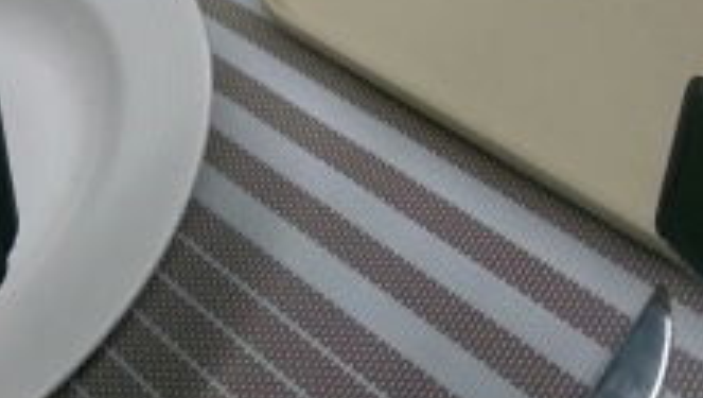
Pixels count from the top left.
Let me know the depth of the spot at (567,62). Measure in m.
About 0.229 m.

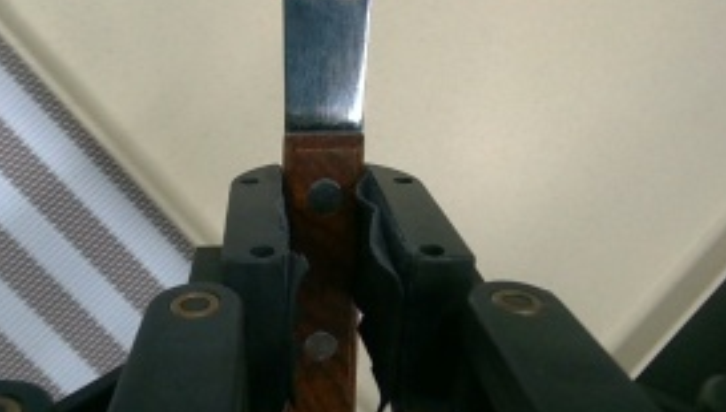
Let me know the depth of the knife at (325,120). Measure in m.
About 0.099 m.

